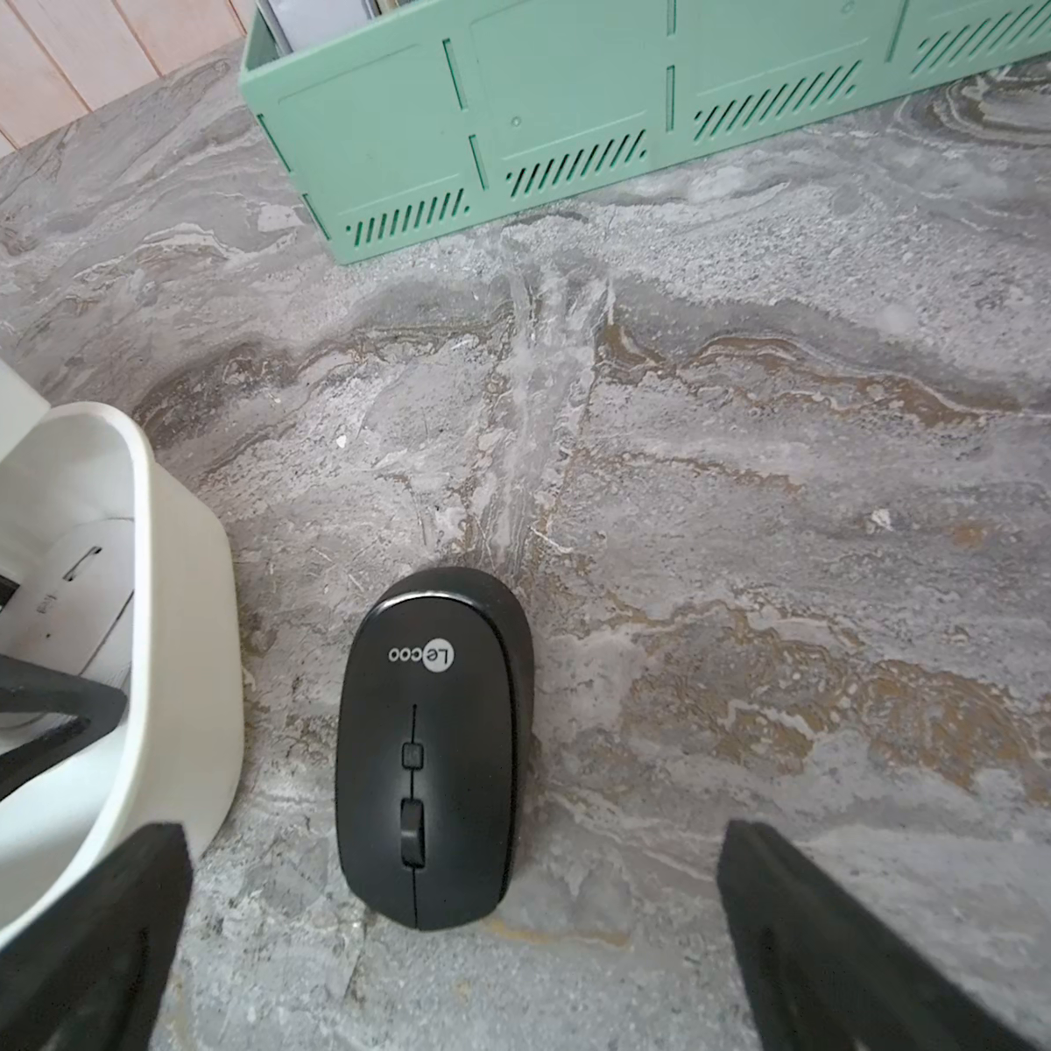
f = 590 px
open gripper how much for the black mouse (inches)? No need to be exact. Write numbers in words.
Two inches.
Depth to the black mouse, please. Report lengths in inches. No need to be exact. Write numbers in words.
Seven inches.
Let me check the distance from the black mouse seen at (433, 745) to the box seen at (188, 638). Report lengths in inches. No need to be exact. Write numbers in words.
Three inches.
